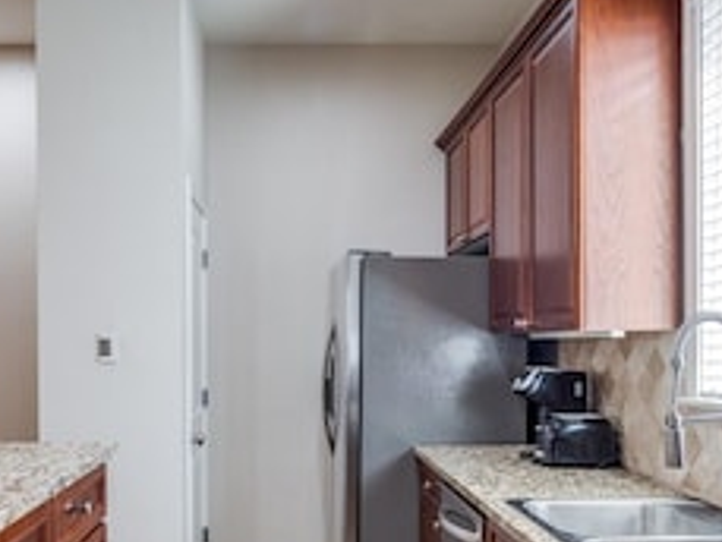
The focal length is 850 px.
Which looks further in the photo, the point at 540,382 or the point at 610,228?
the point at 540,382

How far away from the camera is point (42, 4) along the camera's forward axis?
337 cm

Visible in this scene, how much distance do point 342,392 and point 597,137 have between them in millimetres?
1514

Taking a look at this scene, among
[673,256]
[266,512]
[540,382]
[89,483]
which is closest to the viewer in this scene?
[89,483]

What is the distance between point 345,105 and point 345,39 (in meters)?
0.33

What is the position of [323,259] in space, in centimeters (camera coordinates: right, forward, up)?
(-22, 451, 4)

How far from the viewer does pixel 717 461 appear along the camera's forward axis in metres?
2.20

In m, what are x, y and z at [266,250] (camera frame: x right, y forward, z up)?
(-0.52, 4.47, 0.09)

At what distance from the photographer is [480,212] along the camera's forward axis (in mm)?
3675

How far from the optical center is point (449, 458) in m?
3.01

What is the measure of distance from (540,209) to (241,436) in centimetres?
223

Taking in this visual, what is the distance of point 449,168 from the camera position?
14.7 ft

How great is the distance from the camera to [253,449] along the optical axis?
172 inches

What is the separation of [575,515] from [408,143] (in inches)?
109

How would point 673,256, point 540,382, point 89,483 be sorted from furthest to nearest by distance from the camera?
point 540,382
point 673,256
point 89,483

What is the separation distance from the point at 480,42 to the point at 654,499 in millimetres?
3019

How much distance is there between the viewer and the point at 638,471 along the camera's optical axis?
8.81 feet

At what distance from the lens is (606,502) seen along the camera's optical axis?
2.21m

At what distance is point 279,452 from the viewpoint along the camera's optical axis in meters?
4.37

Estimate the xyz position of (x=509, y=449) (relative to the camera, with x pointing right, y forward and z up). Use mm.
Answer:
(565, 3304, -706)

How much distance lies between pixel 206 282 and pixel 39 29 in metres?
1.50

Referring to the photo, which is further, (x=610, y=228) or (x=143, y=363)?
(x=143, y=363)

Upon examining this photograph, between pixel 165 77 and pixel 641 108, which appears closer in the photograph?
pixel 641 108
